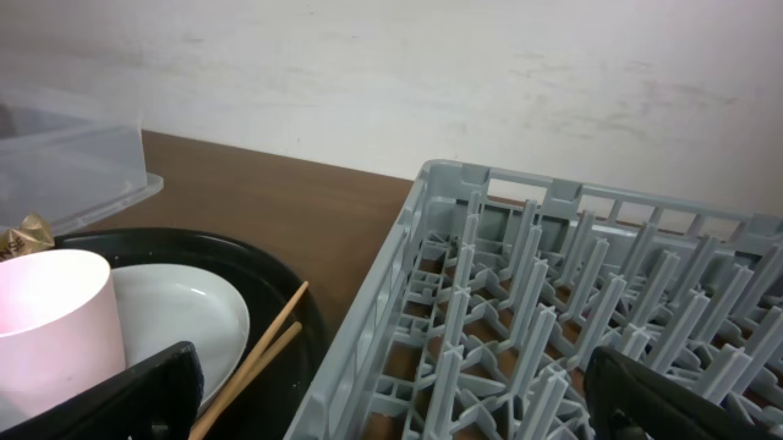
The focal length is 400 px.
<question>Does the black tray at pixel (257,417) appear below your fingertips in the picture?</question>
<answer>yes</answer>
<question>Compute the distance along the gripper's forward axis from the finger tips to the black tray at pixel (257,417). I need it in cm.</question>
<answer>~11.1cm</answer>
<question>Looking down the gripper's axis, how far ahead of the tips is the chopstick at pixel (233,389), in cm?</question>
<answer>~11.7cm</answer>
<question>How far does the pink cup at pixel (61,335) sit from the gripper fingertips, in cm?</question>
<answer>~21.4cm</answer>
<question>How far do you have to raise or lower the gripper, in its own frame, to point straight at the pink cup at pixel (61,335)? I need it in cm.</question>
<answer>7.5cm down</answer>
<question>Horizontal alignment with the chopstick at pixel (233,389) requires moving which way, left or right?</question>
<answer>left</answer>
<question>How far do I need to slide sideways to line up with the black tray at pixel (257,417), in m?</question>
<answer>0.087m left</answer>
